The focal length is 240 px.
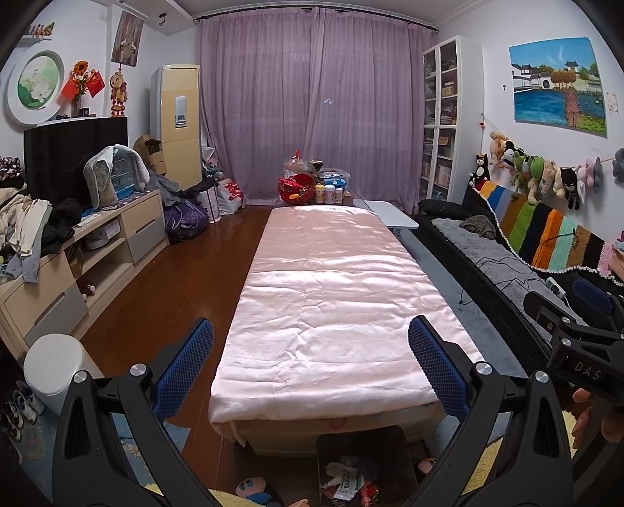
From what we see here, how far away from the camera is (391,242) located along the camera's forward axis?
0.886 meters

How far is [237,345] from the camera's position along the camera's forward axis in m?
0.438

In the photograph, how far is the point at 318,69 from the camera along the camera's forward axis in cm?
199.6

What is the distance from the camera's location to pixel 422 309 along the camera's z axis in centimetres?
54.1

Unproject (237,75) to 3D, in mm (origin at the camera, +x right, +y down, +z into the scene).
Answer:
(-813, -1906, 1997)

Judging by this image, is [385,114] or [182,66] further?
[385,114]

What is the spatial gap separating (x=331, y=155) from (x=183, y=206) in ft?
5.216

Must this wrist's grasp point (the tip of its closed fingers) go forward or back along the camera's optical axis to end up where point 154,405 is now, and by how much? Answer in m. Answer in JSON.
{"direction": "back", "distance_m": 0.076}

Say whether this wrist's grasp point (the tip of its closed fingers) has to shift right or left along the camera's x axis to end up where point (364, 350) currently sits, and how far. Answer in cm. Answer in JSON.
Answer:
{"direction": "right", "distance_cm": 10.2}

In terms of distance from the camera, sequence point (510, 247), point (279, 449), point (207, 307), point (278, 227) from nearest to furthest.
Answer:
point (279, 449) < point (278, 227) < point (207, 307) < point (510, 247)

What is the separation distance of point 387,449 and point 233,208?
8.206 ft

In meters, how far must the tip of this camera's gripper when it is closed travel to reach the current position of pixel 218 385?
0.333

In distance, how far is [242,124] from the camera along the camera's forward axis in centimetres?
228.8

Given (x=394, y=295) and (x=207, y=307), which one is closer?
(x=394, y=295)

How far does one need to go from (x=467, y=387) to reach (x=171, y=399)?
0.104 metres

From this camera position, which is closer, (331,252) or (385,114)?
(331,252)

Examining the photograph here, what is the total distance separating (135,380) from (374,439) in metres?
0.526

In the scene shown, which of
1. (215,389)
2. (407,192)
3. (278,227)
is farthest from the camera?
(407,192)

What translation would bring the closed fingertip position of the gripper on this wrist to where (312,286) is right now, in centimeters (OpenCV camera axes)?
(0.0, 5.7, 50.0)

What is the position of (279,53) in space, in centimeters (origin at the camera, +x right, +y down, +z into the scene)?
(-36.2, -212.2, 191.3)

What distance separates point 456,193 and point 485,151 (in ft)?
1.706

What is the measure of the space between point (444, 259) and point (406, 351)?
1.283m

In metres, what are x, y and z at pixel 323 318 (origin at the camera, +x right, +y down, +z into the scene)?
(0.023, 0.150, 0.520)

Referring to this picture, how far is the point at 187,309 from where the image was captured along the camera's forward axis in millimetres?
1105

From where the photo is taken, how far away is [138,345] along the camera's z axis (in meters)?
0.829

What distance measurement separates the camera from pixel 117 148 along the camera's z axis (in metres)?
1.090

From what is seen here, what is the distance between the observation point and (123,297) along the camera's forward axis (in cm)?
111.4
